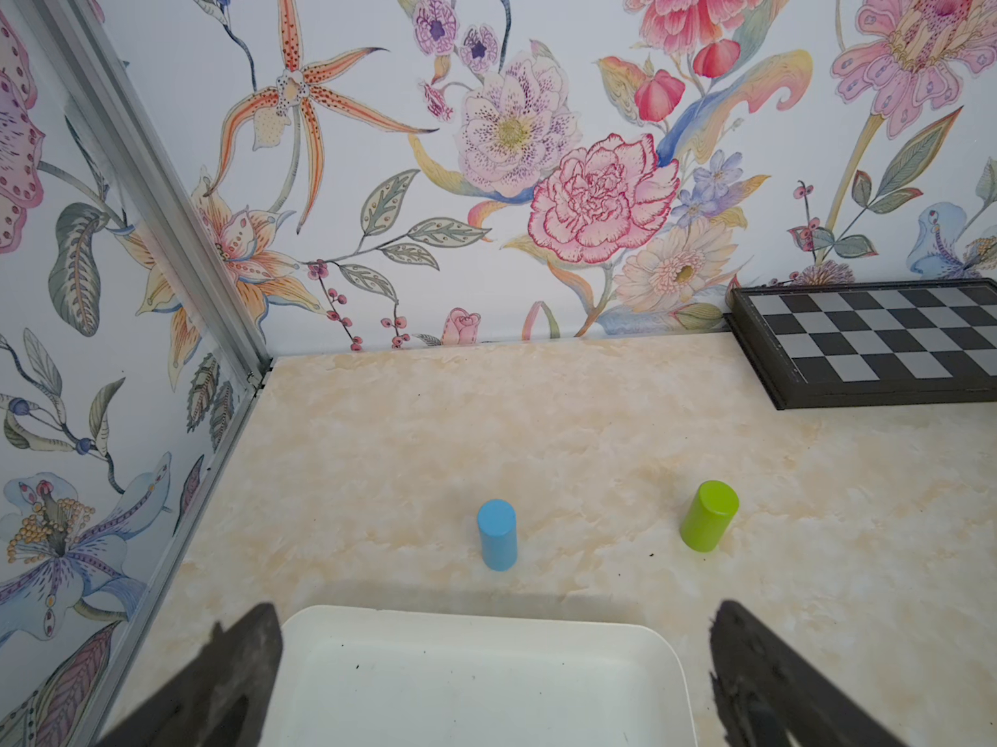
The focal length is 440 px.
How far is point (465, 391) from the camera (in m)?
0.51
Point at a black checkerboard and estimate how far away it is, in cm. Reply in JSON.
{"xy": [915, 337], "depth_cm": 47.2}
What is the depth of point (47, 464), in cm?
33.6
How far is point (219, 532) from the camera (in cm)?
39.9
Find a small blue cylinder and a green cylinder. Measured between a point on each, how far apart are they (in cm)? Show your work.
Small blue cylinder: pixel (499, 524), depth: about 32.9 cm
Green cylinder: pixel (715, 505), depth: about 33.1 cm
Offset across the image: about 16.4 cm
Depth offset = 33.1 - 32.9 = 0.2 cm
Straight-line distance = sqrt(offset across the image^2 + depth offset^2) = sqrt(16.4^2 + 0.2^2) = 16.4 cm
